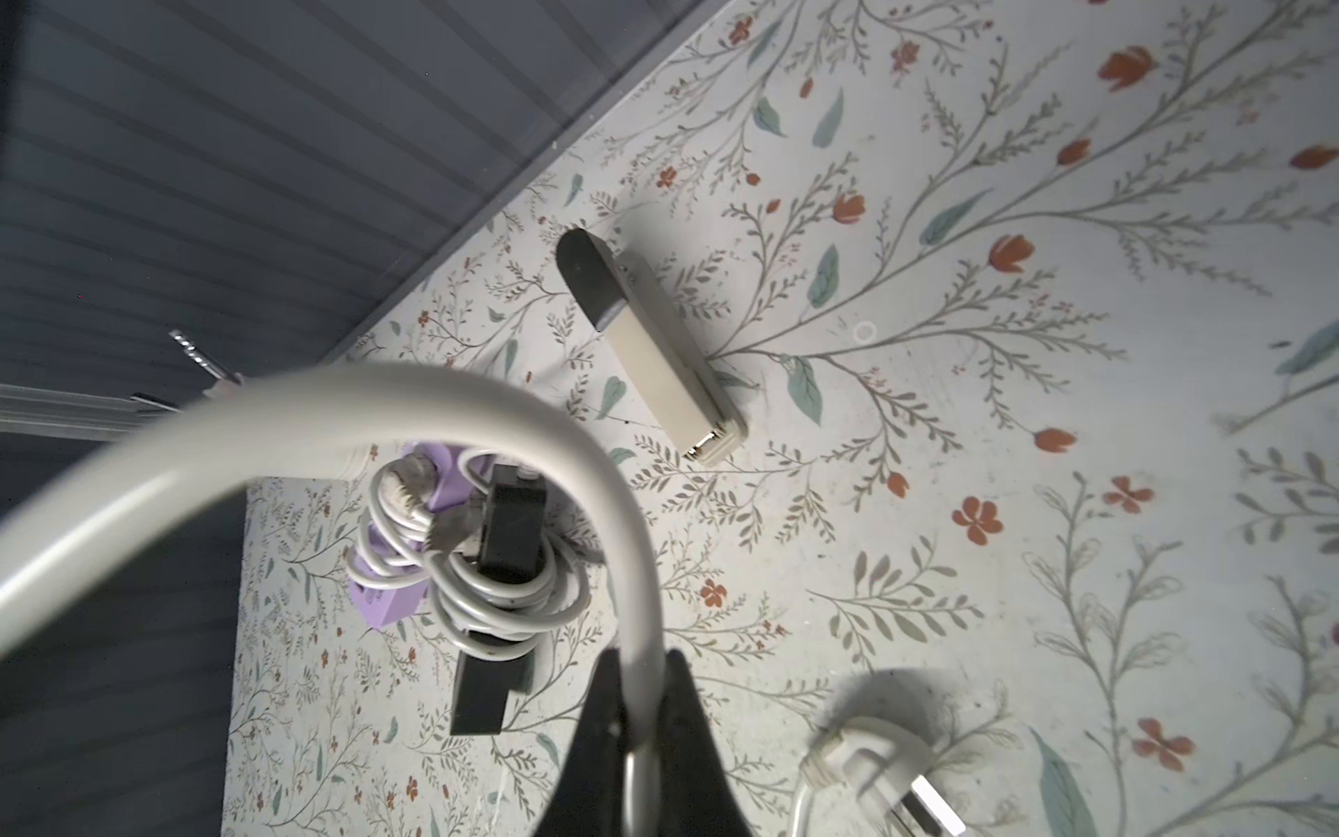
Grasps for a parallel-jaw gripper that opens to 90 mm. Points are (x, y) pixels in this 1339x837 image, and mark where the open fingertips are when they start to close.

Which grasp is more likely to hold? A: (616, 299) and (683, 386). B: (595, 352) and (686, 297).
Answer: B

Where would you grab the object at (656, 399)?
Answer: [[612, 373], [683, 298]]

